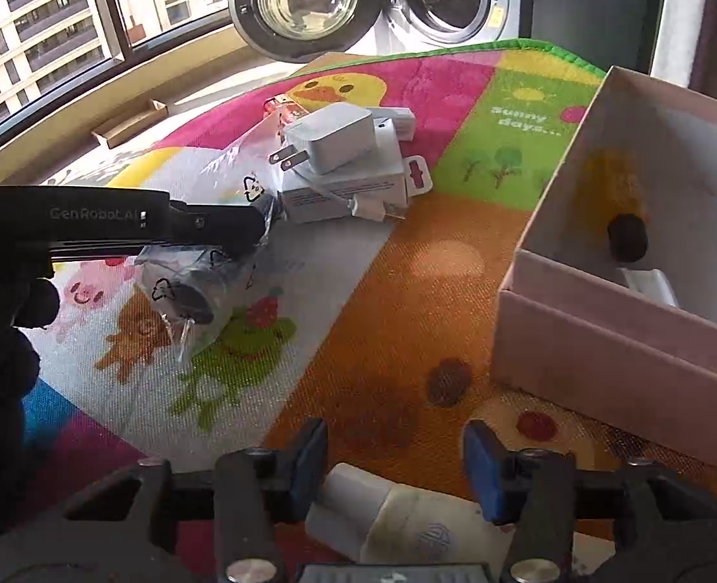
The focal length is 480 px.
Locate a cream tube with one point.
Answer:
[407, 523]

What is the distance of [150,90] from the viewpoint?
5.860 feet

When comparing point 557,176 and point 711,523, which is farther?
point 557,176

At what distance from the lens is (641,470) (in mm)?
78

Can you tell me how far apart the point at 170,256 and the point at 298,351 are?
69mm

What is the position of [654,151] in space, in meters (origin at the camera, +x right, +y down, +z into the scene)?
(0.186, -0.093, 0.257)

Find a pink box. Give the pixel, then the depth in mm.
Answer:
(679, 326), 119 mm

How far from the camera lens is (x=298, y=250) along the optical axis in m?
0.255

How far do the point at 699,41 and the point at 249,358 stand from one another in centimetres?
118.1

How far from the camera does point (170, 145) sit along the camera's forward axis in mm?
363

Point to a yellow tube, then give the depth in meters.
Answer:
[621,203], 0.218 meters

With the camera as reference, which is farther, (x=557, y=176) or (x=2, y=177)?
(x=2, y=177)

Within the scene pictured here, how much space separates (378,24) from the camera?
4.903 feet

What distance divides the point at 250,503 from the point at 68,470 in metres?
0.158

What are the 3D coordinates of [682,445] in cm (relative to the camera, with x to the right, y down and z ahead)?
(12.3, 5.8, 14.6)

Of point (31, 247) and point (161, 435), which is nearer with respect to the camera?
point (31, 247)

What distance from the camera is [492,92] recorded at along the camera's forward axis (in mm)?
362

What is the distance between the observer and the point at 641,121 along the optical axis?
0.820 feet

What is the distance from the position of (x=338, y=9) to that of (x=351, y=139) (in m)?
1.511

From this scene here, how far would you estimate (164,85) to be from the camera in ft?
5.952
